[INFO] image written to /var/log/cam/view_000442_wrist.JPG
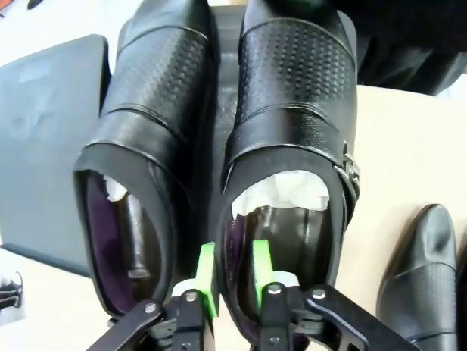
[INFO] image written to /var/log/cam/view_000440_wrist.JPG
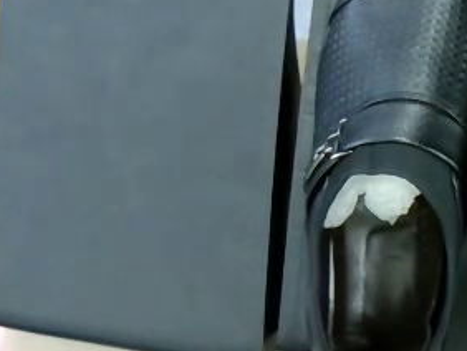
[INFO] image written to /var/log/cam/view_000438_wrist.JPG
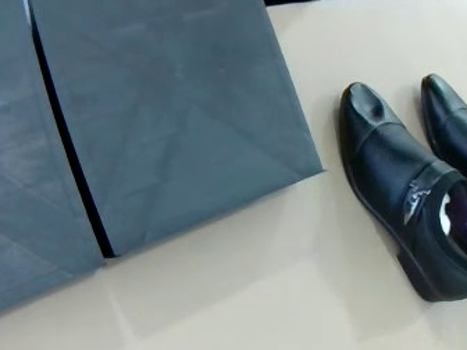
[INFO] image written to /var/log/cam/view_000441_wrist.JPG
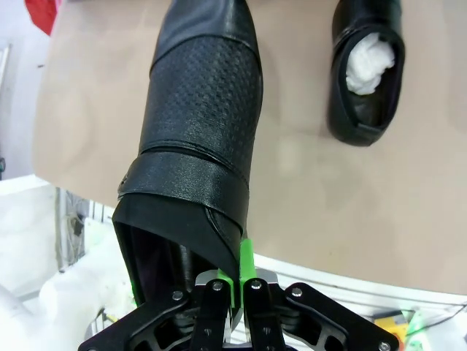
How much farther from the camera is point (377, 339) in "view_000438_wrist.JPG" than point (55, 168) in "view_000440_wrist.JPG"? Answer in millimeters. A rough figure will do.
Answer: 101 mm
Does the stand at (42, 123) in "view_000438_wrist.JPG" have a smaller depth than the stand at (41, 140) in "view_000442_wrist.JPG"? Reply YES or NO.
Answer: NO
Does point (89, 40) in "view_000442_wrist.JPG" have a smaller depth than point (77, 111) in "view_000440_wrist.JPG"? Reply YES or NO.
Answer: YES
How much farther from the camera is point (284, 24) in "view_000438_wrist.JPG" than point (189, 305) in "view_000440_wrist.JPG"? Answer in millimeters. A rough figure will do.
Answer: 247 mm
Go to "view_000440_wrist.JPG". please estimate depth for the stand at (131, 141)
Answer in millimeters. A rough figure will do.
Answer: approximately 373 mm
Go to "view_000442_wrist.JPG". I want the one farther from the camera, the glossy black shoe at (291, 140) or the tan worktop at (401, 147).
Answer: the tan worktop
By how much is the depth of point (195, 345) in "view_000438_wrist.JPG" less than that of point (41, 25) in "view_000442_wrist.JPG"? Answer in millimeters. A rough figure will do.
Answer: 1248 mm
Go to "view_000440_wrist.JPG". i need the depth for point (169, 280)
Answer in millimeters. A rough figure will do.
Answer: approximately 369 mm
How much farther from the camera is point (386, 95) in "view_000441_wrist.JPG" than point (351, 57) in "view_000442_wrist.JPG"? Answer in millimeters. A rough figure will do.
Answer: 89 mm
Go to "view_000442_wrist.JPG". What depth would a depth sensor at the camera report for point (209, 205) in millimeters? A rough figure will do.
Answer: approximately 226 mm
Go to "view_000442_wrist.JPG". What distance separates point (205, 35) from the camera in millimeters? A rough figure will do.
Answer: approximately 182 mm
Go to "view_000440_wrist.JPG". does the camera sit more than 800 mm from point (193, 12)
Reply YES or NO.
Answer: NO
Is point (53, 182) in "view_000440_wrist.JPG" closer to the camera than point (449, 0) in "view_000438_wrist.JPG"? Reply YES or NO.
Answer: YES
